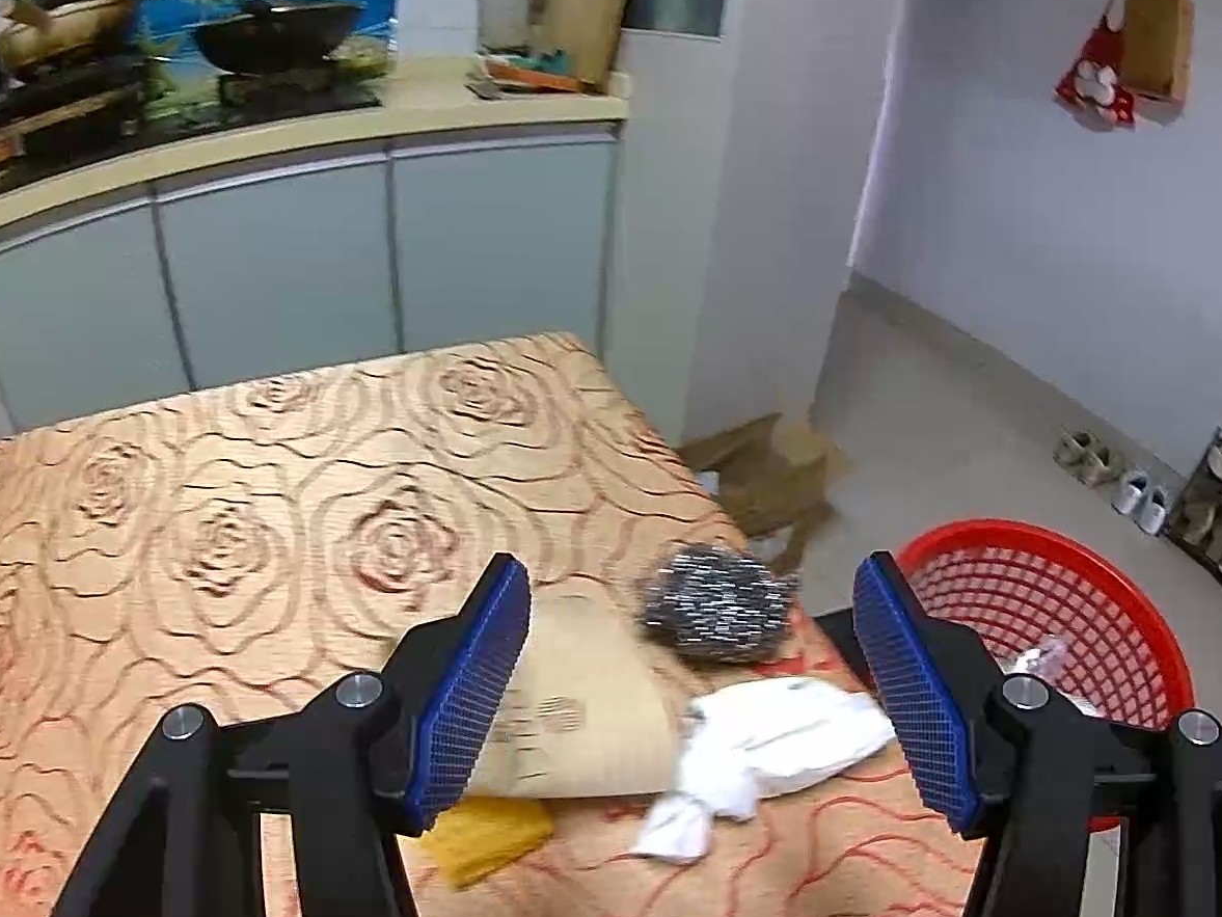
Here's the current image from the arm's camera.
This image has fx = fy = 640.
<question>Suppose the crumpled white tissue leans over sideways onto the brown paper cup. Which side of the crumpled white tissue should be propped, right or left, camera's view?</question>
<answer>left</answer>
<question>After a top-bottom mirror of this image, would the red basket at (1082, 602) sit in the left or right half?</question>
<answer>right</answer>
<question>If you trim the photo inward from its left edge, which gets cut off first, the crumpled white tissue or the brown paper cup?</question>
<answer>the brown paper cup</answer>
